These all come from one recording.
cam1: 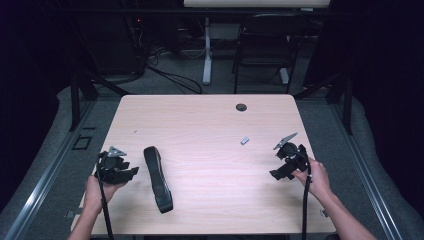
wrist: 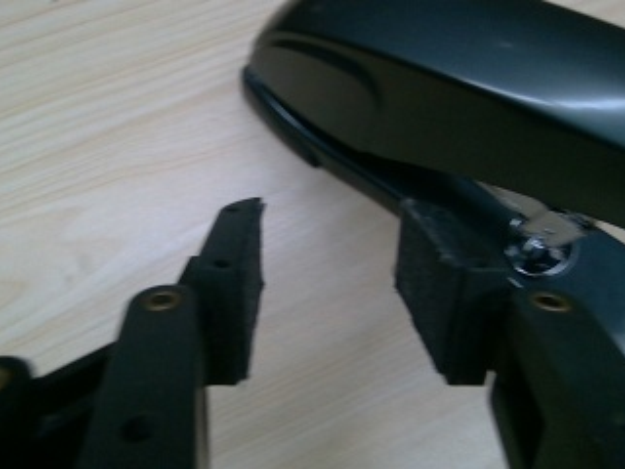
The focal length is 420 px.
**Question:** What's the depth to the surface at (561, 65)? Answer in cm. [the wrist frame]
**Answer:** Approximately 10.1 centimeters

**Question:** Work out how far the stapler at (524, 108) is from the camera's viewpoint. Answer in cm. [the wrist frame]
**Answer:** Approximately 10.1 centimeters

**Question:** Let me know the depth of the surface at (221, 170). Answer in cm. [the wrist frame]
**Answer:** Approximately 17.8 centimeters

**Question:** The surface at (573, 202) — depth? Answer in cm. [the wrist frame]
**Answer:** Approximately 11.5 centimeters

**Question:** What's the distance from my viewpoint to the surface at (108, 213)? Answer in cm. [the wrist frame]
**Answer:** Approximately 17.1 centimeters

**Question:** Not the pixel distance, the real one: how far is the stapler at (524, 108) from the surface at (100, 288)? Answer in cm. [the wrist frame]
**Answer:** Approximately 15.5 centimeters

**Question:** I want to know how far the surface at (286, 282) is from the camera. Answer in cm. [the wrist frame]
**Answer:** Approximately 16.3 centimeters

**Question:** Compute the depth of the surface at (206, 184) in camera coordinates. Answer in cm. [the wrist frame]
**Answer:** Approximately 17.6 centimeters

